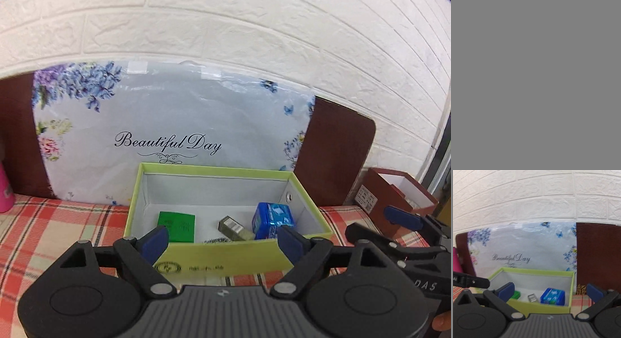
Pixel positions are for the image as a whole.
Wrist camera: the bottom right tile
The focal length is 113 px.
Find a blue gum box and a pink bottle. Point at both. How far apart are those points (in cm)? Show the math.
Blue gum box: pixel (553, 297), depth ≈ 28.9 cm
Pink bottle: pixel (454, 260), depth ≈ 44.7 cm
Offset across the image ≈ 53.2 cm
Depth offset = 44.7 - 28.9 = 15.8 cm
Straight-line distance = √(offset across the image² + depth offset²) = √(53.2² + 15.8²) = 55.5 cm
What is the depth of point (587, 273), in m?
0.35
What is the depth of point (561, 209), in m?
0.33
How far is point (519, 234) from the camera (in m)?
0.36
